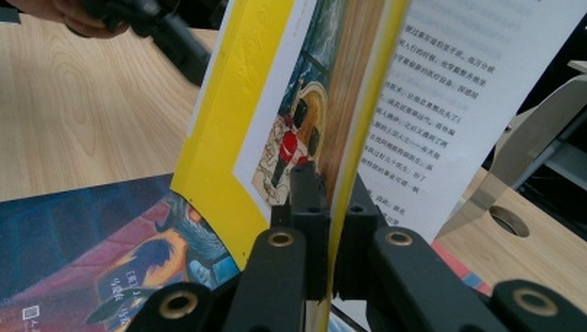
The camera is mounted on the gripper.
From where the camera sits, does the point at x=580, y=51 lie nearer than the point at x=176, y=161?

nope

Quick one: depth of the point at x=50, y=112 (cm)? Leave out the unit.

29.3

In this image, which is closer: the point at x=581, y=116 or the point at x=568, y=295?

point at x=568, y=295

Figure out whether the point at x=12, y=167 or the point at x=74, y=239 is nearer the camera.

point at x=74, y=239

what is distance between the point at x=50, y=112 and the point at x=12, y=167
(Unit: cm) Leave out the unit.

7.8

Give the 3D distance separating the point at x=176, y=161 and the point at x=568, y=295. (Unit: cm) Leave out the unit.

39.6

